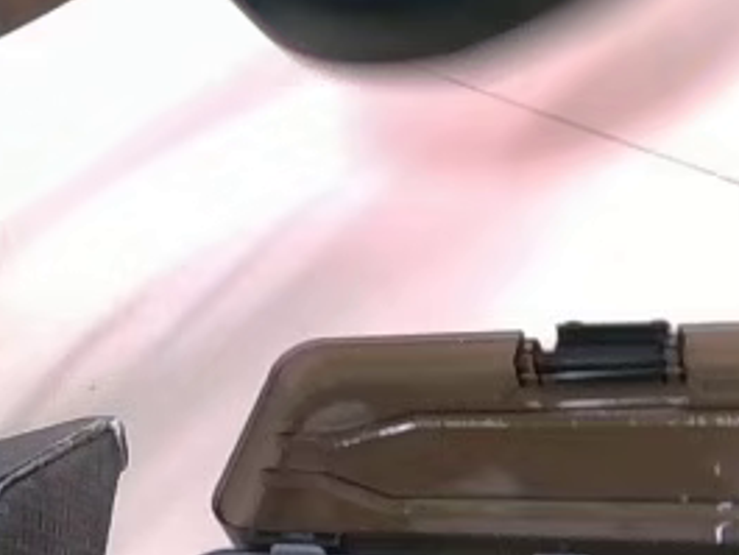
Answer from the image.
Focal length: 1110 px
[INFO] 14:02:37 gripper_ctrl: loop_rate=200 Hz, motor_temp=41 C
(1) Between the spot at pixel [522, 408] and the lid at [626, 436], how far is it?
Solution: about 3 cm
(2) Of the spot at pixel [612, 271] and the spot at pixel [494, 165], which lies nearer to the camera?
Solution: the spot at pixel [612, 271]
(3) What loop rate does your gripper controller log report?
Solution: The log reports a loop rate of 200 Hz.
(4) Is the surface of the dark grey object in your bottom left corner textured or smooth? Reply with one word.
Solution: Textured
(5) Give me the range from the camera to the lid at [626, 436].
Solution: about 29 cm
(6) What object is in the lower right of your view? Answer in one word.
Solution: Case
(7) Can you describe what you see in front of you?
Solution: A translucent brown plastic case with a black latch sits on a bright white surface with pinkish shadows, with a dark grey textured object at the lower left and a dark rounded shape at the top.
(8) Need the farther of the spot at pixel [274, 182] and the spot at pixel [720, 185] from the camera.
Solution: the spot at pixel [274, 182]
